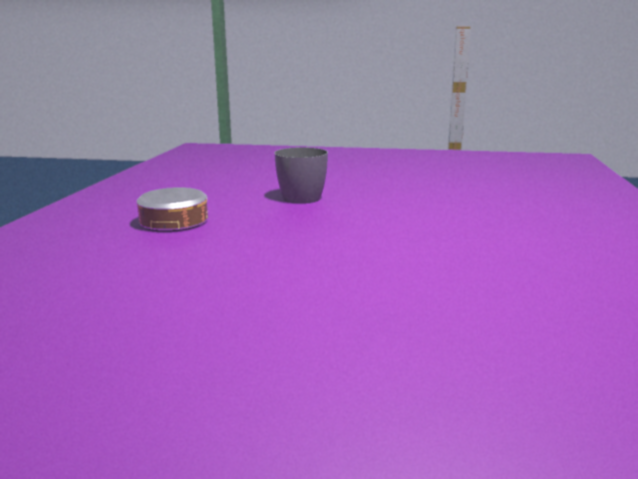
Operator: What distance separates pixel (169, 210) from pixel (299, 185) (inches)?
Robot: 7 inches
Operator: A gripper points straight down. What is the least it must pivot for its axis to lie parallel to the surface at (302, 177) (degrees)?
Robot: 7°
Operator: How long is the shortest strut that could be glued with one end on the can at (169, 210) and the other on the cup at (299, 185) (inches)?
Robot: 4 inches
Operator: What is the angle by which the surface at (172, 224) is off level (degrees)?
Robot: 89°
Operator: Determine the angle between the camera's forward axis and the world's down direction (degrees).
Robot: 70°
